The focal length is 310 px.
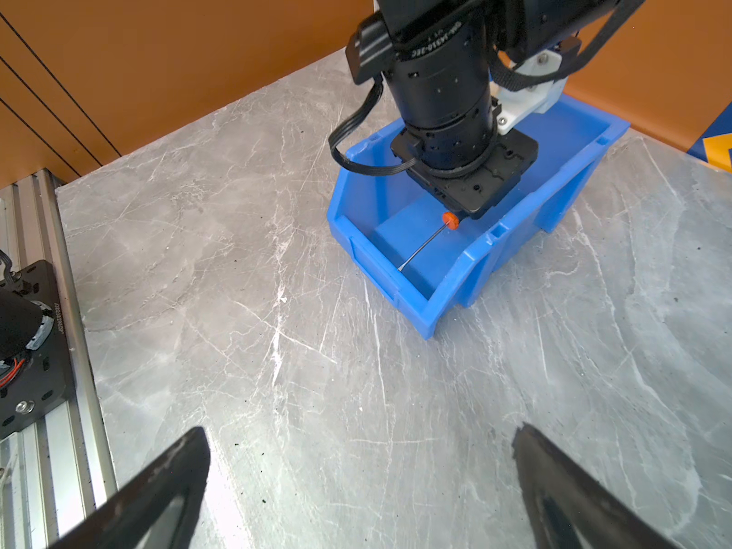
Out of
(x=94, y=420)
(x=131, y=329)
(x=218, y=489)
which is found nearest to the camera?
(x=218, y=489)

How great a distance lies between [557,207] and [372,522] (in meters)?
0.317

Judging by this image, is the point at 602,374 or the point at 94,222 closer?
the point at 602,374

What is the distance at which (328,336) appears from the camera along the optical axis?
1.024ft

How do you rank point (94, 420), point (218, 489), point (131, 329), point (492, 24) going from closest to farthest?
point (492, 24) → point (218, 489) → point (94, 420) → point (131, 329)

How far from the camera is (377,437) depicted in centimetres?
26.5

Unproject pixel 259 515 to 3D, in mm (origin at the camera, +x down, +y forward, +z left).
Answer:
(176, 245, 84)

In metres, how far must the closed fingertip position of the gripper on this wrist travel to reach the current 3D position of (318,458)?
0.194

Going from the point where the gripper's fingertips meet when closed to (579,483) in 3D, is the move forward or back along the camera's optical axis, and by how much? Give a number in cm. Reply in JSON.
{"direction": "back", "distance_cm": 2.5}

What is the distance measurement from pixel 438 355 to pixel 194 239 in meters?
0.327

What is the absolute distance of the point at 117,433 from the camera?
284 mm

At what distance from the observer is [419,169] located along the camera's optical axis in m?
0.239

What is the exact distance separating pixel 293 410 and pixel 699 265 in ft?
1.389

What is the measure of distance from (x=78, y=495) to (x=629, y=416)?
0.463 m

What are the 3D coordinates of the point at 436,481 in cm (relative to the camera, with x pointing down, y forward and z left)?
(15.1, 24.6, -5.5)

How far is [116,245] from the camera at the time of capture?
1.310 feet

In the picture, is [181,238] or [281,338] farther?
[181,238]

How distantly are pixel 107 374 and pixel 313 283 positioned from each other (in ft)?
0.736

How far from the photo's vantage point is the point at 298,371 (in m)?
0.298

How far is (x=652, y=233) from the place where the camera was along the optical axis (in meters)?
0.339

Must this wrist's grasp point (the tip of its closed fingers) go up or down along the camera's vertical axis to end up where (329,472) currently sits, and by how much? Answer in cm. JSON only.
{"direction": "down", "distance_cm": 10.3}

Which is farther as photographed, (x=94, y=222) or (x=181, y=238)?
(x=94, y=222)

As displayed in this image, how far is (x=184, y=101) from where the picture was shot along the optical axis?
560mm

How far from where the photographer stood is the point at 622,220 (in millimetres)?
352

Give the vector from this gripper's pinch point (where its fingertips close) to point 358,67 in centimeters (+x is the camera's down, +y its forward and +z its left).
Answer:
(-14.8, 6.1, 0.2)

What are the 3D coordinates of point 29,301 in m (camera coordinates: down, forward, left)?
(0.027, 0.324, 0.360)

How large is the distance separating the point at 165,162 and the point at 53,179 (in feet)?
0.669
